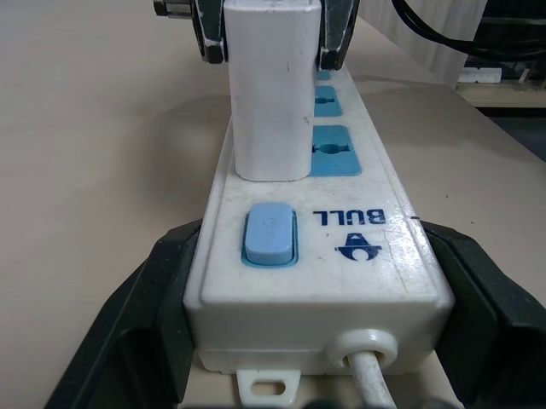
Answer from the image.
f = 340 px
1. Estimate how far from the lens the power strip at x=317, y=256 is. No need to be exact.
8 centimetres
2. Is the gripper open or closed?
The gripper is open, with its fingers spread apart.
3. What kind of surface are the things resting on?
A plain beige tabletop
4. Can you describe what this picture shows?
A white power strip with blue sockets and a blue button lies on a pale surface between black gripper fingers, with a white block-shaped plug standing on it.
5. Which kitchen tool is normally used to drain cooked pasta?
A colander
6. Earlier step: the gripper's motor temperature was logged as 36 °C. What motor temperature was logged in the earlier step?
36 °C
